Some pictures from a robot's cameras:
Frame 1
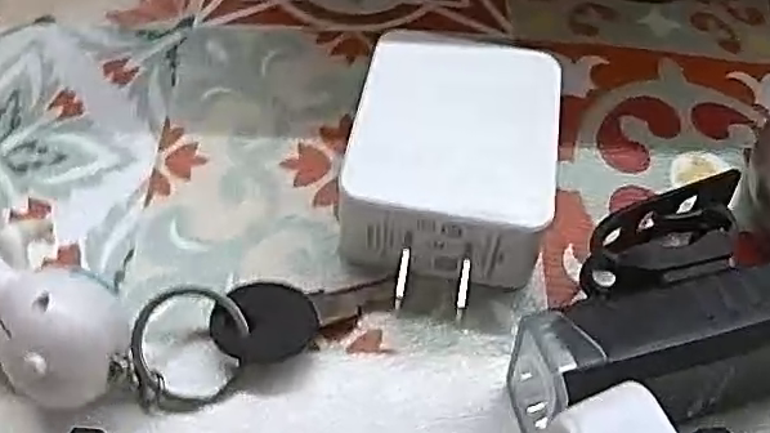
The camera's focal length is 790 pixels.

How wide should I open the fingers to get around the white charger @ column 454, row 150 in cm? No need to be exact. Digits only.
4
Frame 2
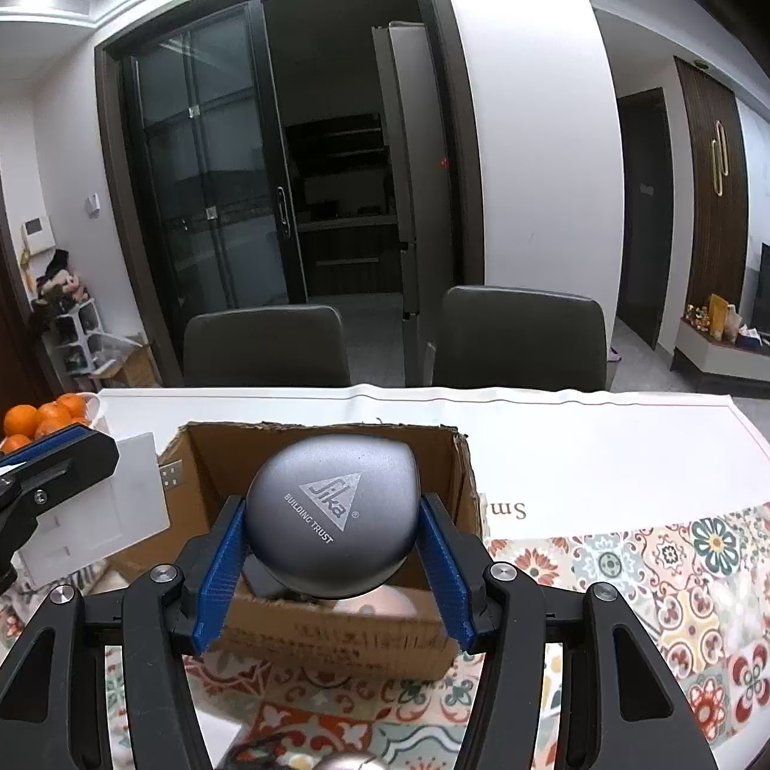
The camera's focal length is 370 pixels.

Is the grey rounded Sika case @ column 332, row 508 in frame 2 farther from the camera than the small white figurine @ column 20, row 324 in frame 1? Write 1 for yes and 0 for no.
0
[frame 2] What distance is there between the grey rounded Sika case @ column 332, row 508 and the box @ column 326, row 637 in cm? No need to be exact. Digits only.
13
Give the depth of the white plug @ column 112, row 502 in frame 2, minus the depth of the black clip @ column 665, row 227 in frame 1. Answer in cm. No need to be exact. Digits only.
-3
